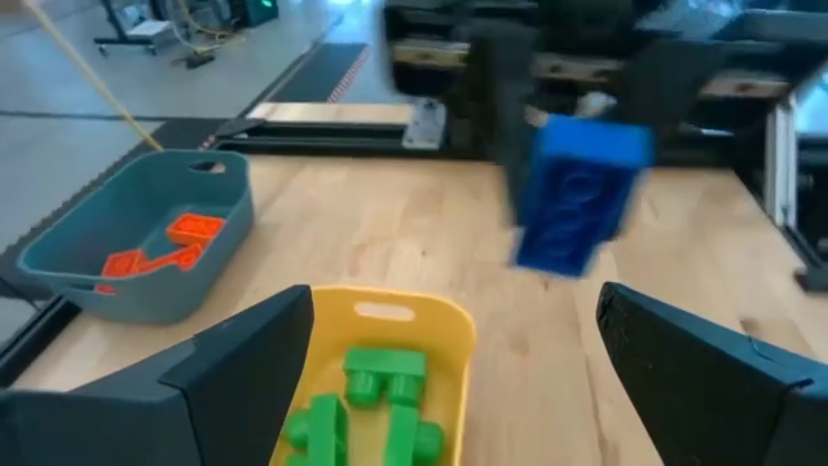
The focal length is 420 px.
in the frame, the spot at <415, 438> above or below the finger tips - Below
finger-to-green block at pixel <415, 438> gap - 20.7 centimetres
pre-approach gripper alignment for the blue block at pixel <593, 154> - Right by 4.3 centimetres, then up by 3.6 centimetres
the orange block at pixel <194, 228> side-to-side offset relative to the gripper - Left by 26.3 centimetres
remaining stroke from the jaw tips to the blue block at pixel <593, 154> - 3.1 centimetres
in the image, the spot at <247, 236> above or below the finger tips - Above
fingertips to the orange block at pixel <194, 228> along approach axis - 34.8 centimetres
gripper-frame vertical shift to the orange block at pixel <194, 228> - Down by 9.6 centimetres
